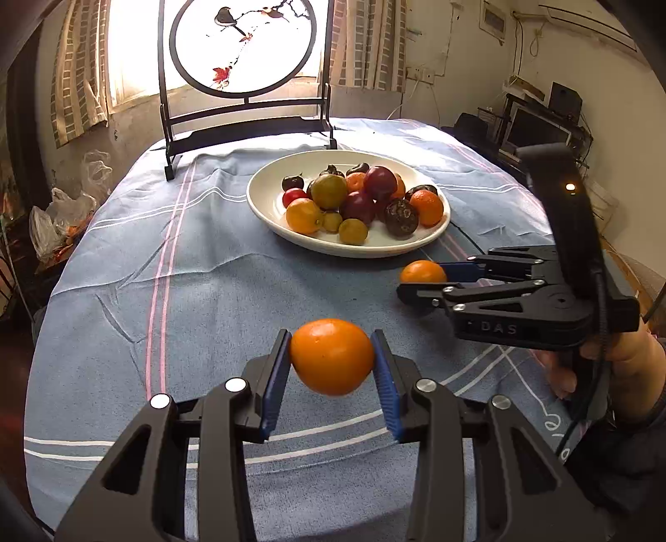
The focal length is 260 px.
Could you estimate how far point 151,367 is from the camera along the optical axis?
0.16 m

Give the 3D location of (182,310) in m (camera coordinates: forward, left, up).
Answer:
(0.199, 0.131, -0.033)

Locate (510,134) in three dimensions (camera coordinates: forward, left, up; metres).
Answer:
(1.180, -1.180, 0.915)

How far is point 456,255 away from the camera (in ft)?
0.92

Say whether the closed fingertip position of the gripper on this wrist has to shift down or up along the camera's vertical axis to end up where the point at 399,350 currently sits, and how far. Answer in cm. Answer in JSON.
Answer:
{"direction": "down", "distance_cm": 2.5}

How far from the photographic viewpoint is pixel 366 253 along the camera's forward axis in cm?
22.1

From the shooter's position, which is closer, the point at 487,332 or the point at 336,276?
the point at 487,332

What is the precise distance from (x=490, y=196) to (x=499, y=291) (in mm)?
397

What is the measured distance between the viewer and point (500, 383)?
0.530 ft

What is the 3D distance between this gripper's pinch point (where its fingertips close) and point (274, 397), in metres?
0.05

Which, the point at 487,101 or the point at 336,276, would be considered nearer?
the point at 336,276

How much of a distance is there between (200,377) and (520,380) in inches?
10.17

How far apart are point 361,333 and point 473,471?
125mm

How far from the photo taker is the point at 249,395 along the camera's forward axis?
0.07 m

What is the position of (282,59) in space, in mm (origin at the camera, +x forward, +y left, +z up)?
(384, 97, 440)

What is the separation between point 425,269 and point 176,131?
4.080ft

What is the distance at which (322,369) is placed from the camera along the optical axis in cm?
10.2

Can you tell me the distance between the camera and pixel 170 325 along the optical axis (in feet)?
0.61

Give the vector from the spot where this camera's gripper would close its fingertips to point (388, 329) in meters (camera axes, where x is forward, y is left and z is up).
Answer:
(0.071, -0.048, -0.011)

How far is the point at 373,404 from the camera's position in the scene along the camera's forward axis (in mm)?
158

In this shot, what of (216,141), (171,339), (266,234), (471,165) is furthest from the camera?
(471,165)

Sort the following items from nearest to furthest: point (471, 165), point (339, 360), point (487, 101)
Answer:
point (339, 360), point (471, 165), point (487, 101)

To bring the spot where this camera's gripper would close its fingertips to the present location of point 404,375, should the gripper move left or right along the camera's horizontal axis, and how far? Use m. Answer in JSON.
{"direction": "right", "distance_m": 0.027}

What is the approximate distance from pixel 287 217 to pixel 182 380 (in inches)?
7.24

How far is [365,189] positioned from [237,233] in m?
0.15

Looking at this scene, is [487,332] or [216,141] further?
[216,141]

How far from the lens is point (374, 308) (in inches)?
8.49
